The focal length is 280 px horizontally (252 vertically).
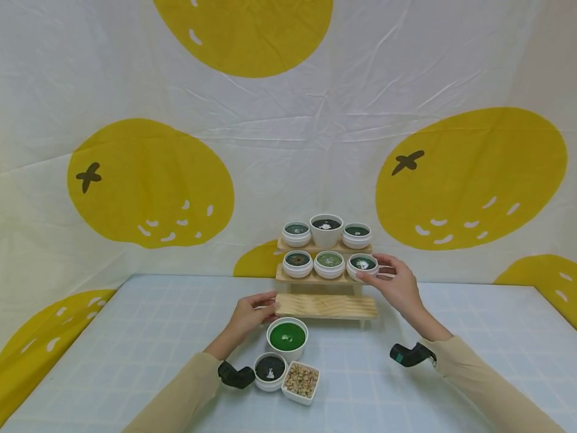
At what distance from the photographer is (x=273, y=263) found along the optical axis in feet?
2.270

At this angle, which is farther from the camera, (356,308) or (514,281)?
(514,281)

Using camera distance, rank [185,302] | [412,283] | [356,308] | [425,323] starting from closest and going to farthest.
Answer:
[425,323] → [412,283] → [356,308] → [185,302]

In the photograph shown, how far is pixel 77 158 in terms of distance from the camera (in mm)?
495

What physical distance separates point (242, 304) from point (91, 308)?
1.169 ft

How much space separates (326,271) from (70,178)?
0.509m

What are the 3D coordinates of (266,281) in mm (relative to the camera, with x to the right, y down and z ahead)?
(-57, 185, 706)

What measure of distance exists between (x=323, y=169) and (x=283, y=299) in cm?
30.4

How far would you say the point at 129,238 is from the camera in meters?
0.644

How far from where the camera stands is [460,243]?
613 millimetres

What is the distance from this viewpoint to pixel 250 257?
68.2cm

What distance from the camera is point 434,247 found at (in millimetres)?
623

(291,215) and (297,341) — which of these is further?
(291,215)

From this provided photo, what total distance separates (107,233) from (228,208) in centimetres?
27.9

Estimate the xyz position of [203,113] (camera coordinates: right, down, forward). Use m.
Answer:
(-0.147, -0.199, 0.481)

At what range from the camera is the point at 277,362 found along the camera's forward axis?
486 millimetres

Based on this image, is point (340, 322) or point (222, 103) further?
point (340, 322)

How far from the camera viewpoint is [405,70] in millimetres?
432

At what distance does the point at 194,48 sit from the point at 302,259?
444 millimetres

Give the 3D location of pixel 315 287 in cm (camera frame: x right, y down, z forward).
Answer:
(6.7, 19.1, 68.0)

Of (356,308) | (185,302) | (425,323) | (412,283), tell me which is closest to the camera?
(425,323)

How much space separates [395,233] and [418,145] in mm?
211

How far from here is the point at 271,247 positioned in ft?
2.181
